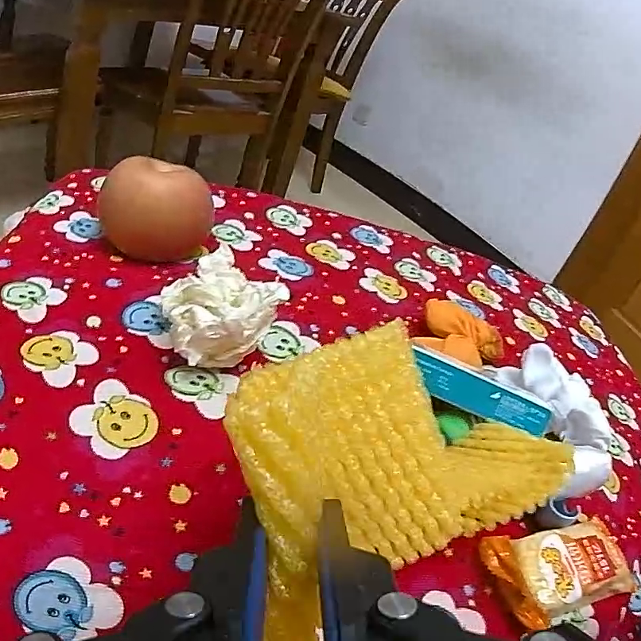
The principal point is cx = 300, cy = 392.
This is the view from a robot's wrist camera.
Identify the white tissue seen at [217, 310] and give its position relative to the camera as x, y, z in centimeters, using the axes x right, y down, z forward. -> (-3.7, -3.4, 21.7)
